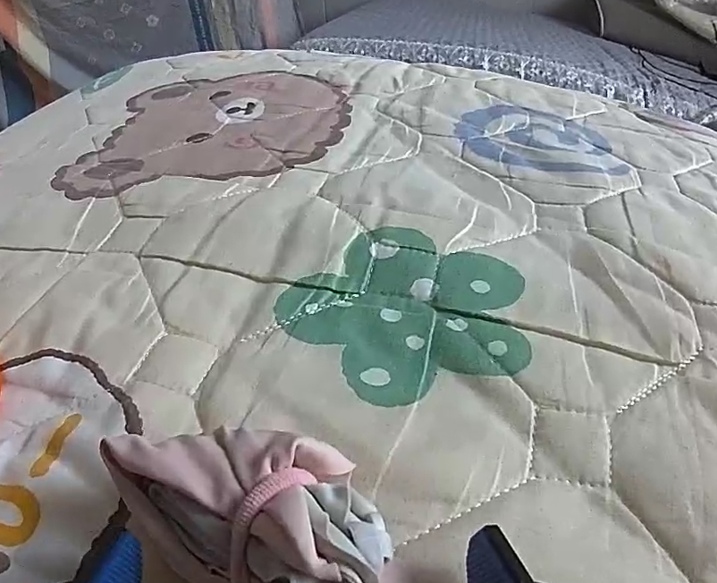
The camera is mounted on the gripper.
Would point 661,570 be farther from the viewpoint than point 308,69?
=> No
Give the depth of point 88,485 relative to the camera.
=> 14.1 centimeters
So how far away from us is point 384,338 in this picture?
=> 19.0 centimeters
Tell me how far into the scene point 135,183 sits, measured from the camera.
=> 29.6 centimeters
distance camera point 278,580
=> 9.4 centimeters
